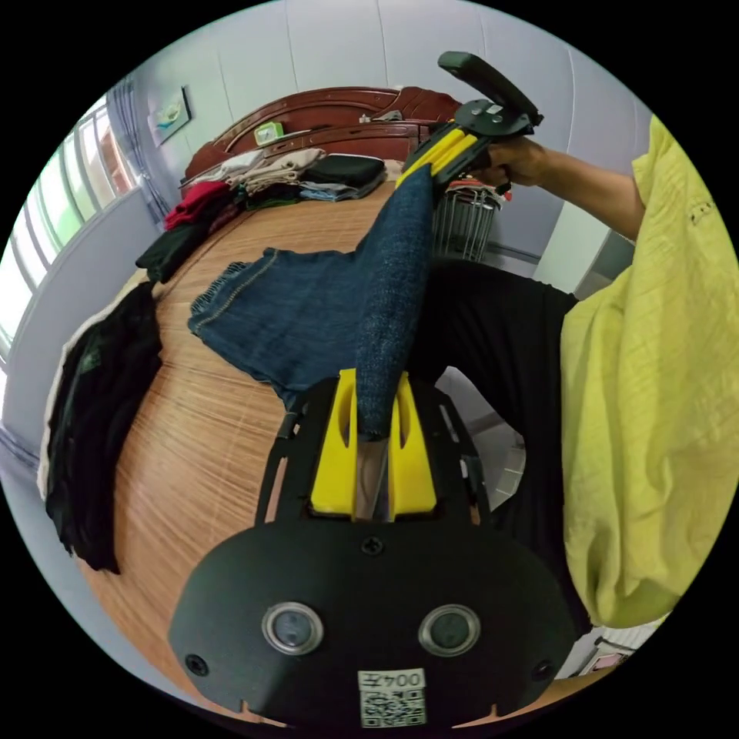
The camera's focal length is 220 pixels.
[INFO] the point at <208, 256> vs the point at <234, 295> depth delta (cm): 31.2
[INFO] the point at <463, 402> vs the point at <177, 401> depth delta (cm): 66.5
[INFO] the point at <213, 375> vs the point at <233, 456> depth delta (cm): 9.7
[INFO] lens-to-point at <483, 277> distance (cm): 40.4
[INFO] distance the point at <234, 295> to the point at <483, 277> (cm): 59.3
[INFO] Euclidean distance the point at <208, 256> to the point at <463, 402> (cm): 150.1
